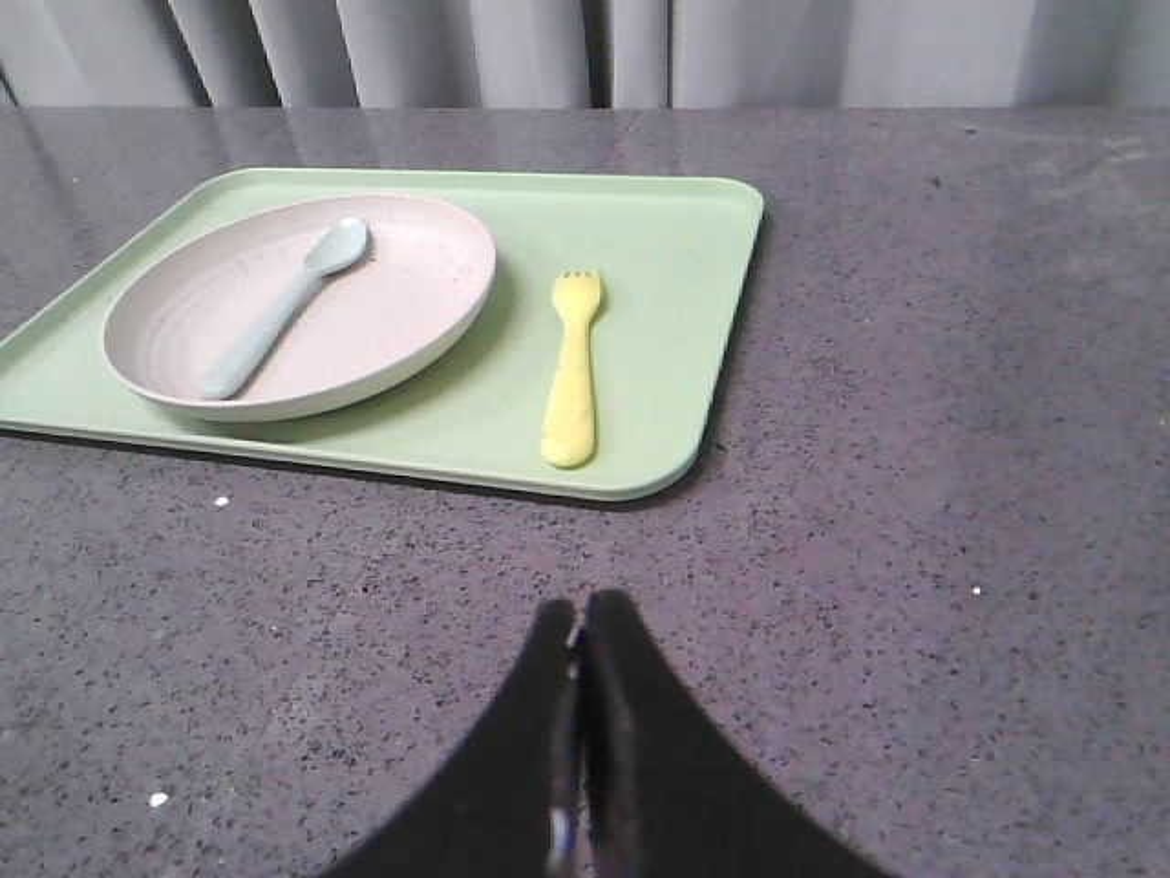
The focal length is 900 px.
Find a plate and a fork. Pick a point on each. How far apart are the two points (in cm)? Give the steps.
Plate: pixel (388, 315), depth ≈ 46.7 cm
Fork: pixel (567, 438), depth ≈ 37.6 cm
Gap across the image ≈ 11.2 cm
Depth gap = 46.7 − 37.6 = 9.1 cm
Distance = √(gap across the image² + depth gap²) = √(11.2² + 9.1²) = 14.4 cm
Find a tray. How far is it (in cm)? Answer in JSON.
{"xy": [668, 242], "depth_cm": 50.3}
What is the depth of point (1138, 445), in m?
0.35
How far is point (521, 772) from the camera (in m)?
0.07
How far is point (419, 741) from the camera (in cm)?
28.6
